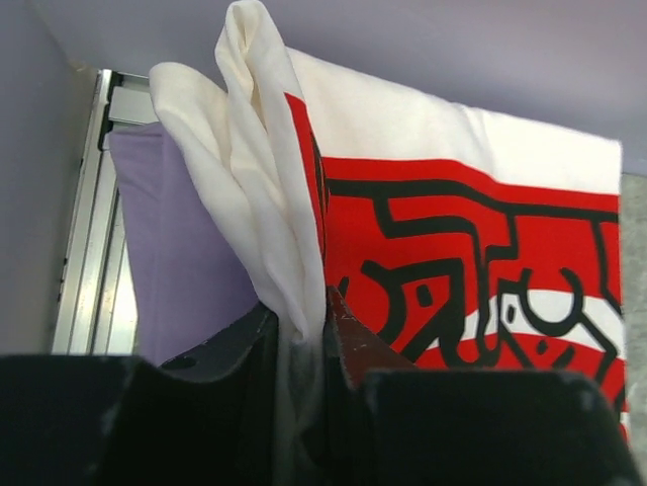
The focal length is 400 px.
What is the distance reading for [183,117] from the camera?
0.453 feet

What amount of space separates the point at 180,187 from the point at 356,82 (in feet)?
0.322

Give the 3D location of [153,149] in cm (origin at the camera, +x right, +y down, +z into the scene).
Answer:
(-8.4, -4.8, 19.6)

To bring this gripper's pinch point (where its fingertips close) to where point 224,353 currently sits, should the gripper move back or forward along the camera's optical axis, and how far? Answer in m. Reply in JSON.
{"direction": "back", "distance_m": 0.067}

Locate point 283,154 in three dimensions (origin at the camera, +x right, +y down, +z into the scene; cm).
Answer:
(-1.3, -3.0, 13.2)

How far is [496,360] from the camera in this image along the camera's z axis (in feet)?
0.615

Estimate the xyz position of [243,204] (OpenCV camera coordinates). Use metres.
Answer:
(-0.026, -0.014, 0.130)

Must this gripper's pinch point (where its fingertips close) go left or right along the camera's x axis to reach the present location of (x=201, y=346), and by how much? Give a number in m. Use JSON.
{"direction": "left", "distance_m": 0.021}

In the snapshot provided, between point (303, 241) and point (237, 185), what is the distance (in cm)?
3.1

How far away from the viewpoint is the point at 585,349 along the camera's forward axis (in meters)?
0.205

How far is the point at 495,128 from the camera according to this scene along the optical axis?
21.0 centimetres

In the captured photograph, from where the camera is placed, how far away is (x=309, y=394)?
109 mm

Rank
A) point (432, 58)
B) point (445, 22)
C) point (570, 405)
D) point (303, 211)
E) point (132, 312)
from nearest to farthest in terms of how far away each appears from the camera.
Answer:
point (570, 405) → point (303, 211) → point (445, 22) → point (432, 58) → point (132, 312)

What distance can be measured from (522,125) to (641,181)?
0.444ft

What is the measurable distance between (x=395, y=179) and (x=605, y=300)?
0.450 feet

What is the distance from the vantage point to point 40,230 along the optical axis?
20.3cm

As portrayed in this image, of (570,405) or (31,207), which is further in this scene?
(31,207)

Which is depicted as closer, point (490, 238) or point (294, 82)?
point (294, 82)

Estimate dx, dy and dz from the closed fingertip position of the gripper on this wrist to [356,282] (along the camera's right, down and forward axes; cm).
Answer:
(2.1, -0.2, 2.1)

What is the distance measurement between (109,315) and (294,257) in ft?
0.479

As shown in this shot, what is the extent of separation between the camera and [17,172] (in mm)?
182

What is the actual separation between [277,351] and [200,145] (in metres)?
0.074

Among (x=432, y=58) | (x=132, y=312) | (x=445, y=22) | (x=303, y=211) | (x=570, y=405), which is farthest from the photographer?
(x=132, y=312)

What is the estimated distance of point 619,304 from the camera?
0.707 feet

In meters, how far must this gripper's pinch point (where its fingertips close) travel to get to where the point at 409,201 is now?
0.069

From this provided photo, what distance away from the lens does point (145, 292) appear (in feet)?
0.620
